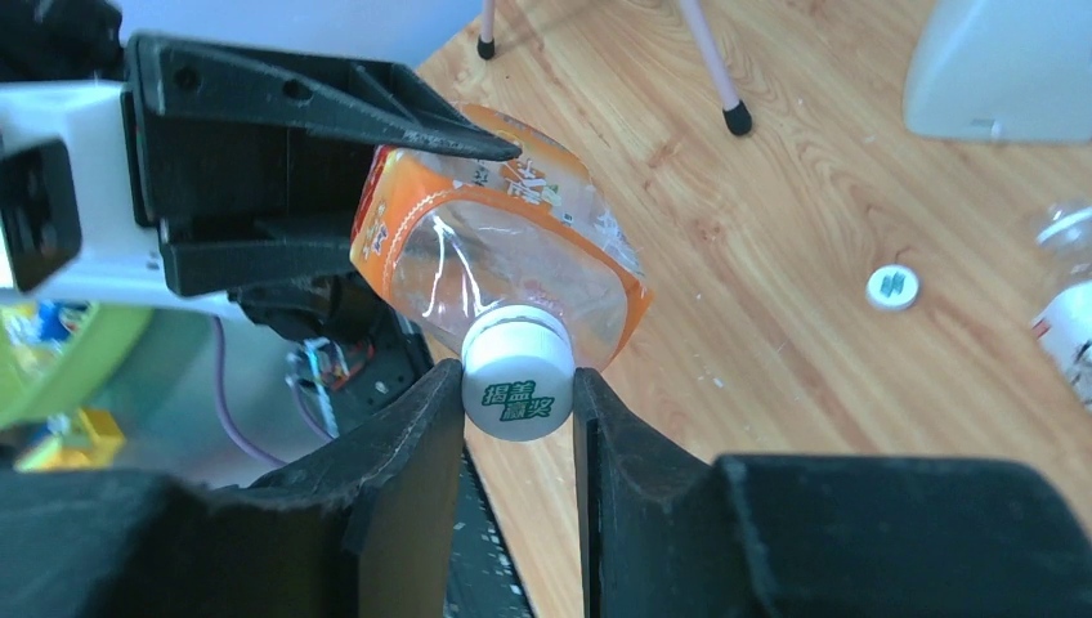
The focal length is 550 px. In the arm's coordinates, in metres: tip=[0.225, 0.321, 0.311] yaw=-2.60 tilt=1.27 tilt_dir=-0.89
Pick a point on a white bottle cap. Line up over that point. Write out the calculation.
White bottle cap: at (519, 367)
Going straight down, the gripper lands at: (518, 372)
Offset right in the picture ≈ 0.008 m
Offset up in the picture ≈ -0.002 m
Picture right, in the arm's axes = (cos(yaw), sin(yaw)) = (cos(-2.60), sin(-2.60)) = (-0.857, -0.516)
Picture up, in the arm's axes = (-sin(yaw), cos(yaw)) = (0.516, -0.857)
Move = offset right × picture right + offset up × picture up = 0.008 × (-0.857, -0.516) + (-0.002) × (0.516, -0.857) = (-0.008, -0.002) m
Goal = tip + move = (0.225, 0.321) + (-0.008, -0.002) = (0.217, 0.319) m
Length of the move = √((-0.008)² + (-0.002)²) = 0.008 m
Lined up to begin with (within 0.02 m)? 0.008 < 0.02, so yes
